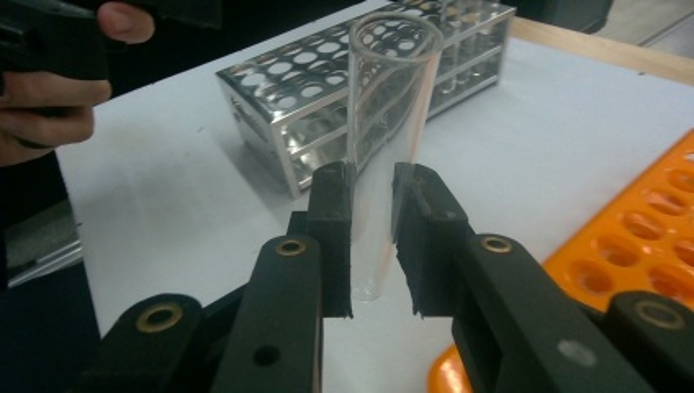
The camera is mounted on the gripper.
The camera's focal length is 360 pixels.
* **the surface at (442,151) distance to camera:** 0.299 meters.
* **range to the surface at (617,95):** 0.324 meters.
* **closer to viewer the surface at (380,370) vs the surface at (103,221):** The surface at (380,370).
